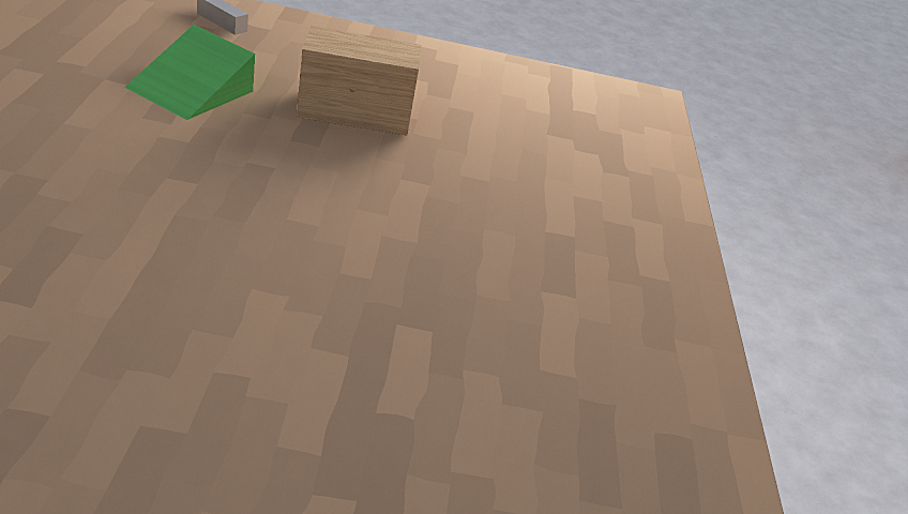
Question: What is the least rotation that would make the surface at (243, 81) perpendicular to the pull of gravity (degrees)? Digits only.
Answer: 90

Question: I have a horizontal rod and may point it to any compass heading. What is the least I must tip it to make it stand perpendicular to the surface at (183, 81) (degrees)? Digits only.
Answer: 65

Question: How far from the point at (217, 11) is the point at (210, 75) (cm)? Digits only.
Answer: 17

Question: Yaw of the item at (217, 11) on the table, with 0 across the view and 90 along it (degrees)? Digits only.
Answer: 39

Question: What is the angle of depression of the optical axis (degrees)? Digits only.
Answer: 36

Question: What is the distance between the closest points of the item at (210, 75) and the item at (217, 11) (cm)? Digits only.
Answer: 9

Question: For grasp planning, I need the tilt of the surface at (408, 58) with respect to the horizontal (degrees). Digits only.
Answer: 0

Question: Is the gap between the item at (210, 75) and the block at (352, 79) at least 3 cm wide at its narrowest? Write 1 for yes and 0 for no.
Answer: 1

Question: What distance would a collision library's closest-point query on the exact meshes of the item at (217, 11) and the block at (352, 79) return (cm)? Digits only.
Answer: 14

